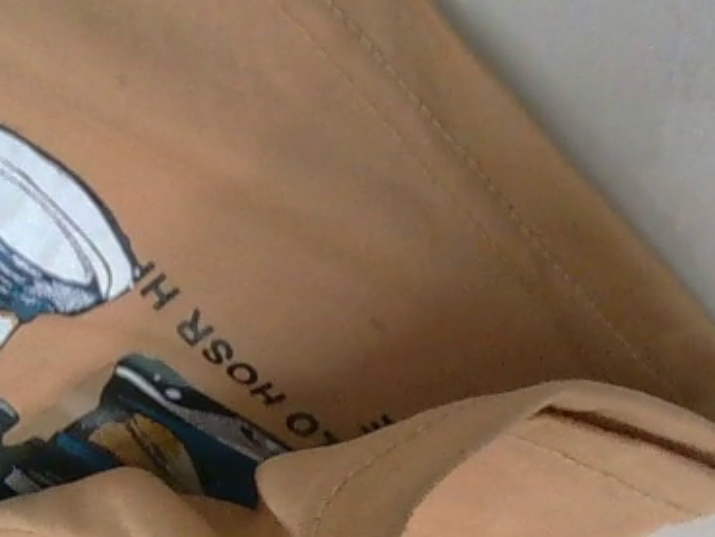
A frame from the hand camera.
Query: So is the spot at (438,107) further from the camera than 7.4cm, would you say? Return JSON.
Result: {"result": true}
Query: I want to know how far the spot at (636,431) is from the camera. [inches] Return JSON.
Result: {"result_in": 5.1}
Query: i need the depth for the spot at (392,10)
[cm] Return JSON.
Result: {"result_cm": 11.6}
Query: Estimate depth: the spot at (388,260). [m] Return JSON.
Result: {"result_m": 0.139}
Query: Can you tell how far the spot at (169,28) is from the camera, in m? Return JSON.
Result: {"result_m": 0.128}
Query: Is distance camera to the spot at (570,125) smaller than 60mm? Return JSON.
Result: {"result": false}
